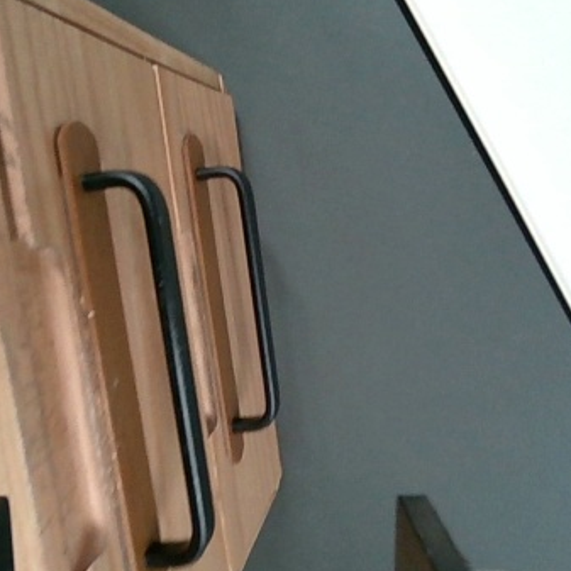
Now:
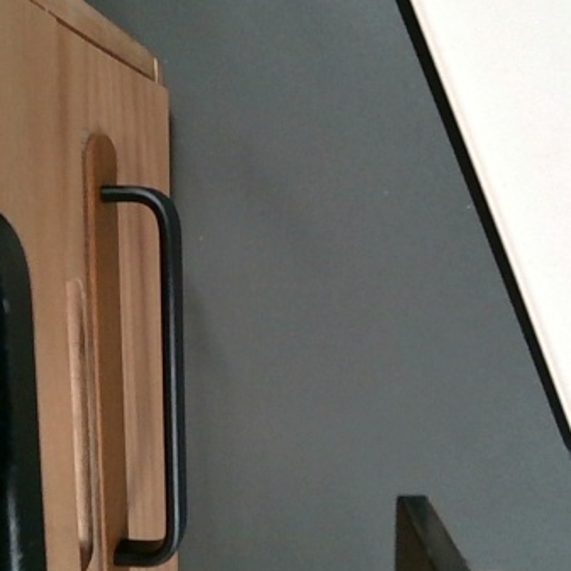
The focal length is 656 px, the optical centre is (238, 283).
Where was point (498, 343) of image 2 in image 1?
[511, 257]
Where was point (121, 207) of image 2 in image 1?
[209, 182]
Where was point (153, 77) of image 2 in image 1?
[220, 89]
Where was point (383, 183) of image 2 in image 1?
[404, 144]
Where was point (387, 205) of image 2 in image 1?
[409, 161]
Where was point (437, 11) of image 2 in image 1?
[429, 5]
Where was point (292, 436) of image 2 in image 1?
[357, 350]
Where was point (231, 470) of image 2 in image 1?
[312, 382]
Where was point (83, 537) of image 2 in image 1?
[209, 412]
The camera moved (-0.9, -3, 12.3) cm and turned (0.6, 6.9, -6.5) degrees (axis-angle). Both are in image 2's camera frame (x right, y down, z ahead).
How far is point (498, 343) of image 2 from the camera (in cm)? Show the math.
Match in image 1: (511, 257)
Lens distortion: small
Corrected for the turn = (511, 257) rotated by (-0.6, -6.9, 6.5) degrees = (423, 290)
Parallax in x = 423 - 498 = -75 px
Pixels from centre = 423 - 238 = 185 px
Depth = (focal length * move right - pixels from centre * move ahead) / parallax = (656 * (-0.9) - 185 * 12.3) / (-75) = (-590.4 - 2275.5) / (-75) = -2865.9 / (-75) = 38.2 cm
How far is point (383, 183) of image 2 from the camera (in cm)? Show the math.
Match in image 1: (404, 144)
Lens distortion: small
Corrected for the turn = (404, 144) rotated by (-0.6, -6.9, 6.5) degrees = (336, 169)
Parallax in x = 336 - 383 = -47 px
Pixels from centre = 336 - 238 = 98 px
Depth = (focal length * move right - pixels from centre * move ahead) / parallax = (656 * (-0.9) - 98 * 12.3) / (-47) = (-590.4 - 1205.4) / (-47) = -1795.8 / (-47) = 38.2 cm
